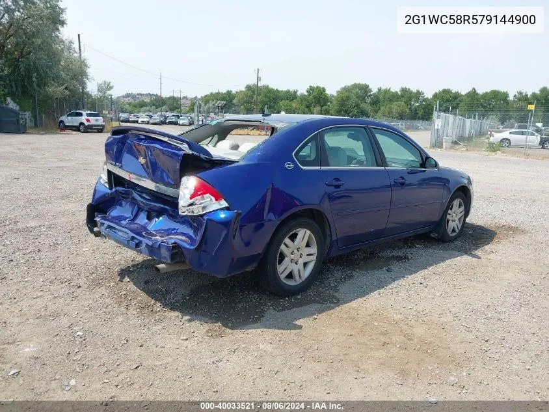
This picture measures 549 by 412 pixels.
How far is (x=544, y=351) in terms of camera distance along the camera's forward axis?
3.40 m

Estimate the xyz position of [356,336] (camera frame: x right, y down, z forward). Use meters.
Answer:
(0.63, 0.99, 3.51)

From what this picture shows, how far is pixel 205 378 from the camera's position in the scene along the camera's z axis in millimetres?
2934

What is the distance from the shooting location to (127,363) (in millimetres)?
3059

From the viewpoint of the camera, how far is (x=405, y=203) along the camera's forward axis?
5.11 metres

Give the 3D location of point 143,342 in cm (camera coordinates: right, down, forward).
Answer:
(-95, 99, 333)

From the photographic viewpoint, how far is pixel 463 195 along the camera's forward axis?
618 centimetres

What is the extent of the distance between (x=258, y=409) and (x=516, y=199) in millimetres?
8724

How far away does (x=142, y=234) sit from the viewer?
3849 mm

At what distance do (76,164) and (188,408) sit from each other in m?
12.0

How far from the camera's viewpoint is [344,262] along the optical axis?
16.9ft

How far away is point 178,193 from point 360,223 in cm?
188

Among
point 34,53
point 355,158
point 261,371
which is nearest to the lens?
point 261,371

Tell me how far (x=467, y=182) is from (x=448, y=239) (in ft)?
2.71

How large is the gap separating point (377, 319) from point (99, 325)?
7.26ft

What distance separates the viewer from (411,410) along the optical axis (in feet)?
8.86

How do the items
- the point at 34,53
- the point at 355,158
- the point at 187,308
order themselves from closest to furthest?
1. the point at 187,308
2. the point at 355,158
3. the point at 34,53

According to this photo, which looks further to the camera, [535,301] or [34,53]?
[34,53]

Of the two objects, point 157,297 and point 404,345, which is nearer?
point 404,345

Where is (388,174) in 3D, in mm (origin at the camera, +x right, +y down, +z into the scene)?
(1219, -340, 4905)

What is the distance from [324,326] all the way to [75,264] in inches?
107

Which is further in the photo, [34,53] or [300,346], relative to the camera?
[34,53]

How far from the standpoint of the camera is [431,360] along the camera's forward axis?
322cm
